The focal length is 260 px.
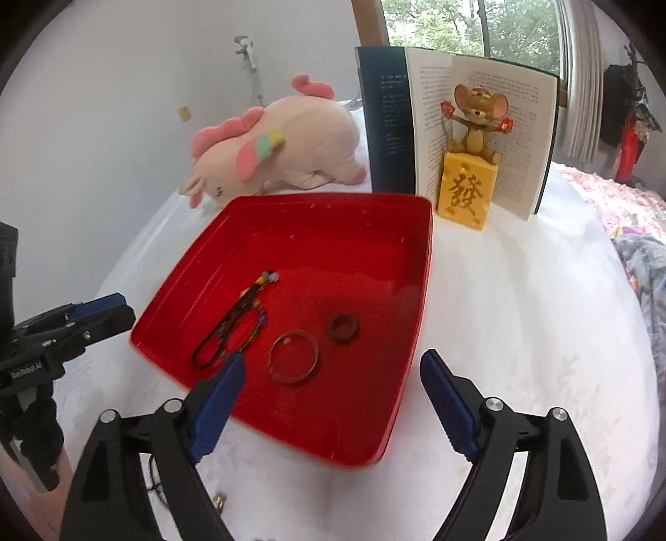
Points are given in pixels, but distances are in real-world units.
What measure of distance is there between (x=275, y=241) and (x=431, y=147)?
0.752 ft

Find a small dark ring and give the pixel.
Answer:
(342, 328)

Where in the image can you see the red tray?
[412,332]

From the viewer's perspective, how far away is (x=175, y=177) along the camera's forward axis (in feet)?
3.741

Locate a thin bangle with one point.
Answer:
(294, 356)

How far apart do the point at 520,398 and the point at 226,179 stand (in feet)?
1.461

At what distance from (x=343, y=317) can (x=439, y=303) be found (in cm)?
9.2

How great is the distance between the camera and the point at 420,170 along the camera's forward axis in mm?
237

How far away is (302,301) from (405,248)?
0.127 m

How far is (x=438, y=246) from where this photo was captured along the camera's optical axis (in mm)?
273

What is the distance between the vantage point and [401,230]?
0.265 meters

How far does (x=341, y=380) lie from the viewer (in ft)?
0.660

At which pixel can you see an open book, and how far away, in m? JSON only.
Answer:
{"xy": [455, 128], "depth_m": 0.228}

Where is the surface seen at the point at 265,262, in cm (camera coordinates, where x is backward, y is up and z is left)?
(-31.4, 2.7, 8.4)

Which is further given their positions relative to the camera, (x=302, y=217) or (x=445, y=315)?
(x=302, y=217)

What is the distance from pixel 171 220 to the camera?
0.481m

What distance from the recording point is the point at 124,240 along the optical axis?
2.974 ft

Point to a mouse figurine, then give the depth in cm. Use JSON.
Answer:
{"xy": [473, 162], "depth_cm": 23.0}

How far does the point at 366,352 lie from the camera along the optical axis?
0.213 metres

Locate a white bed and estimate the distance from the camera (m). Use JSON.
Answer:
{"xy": [520, 316], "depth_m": 0.194}

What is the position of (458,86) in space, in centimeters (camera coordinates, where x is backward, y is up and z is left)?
(-19.5, 22.0, -14.0)

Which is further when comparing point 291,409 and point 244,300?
point 244,300

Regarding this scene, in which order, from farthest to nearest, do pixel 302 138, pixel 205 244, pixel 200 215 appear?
pixel 200 215 > pixel 302 138 > pixel 205 244
